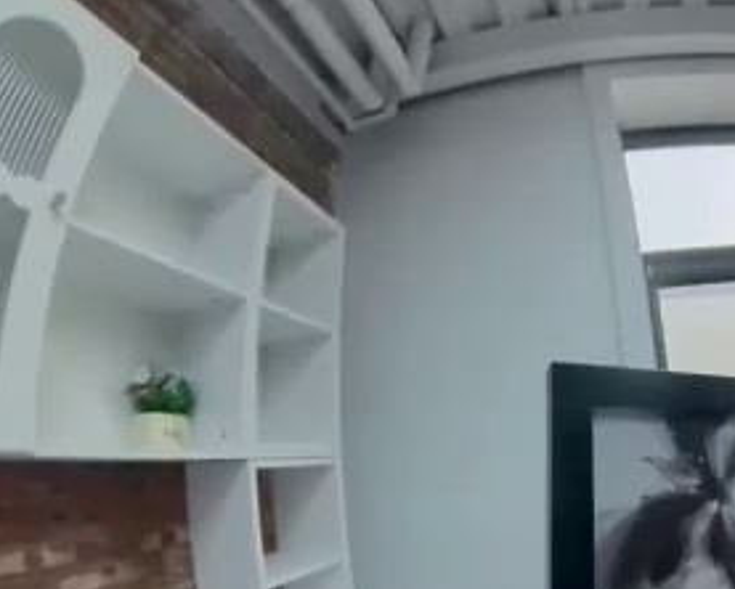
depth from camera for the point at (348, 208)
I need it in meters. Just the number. 1.769
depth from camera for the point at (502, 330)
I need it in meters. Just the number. 1.227
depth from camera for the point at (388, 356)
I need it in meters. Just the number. 1.424
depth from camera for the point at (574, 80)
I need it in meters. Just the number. 1.455
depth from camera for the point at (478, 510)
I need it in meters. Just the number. 1.069
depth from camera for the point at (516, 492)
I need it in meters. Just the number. 1.026
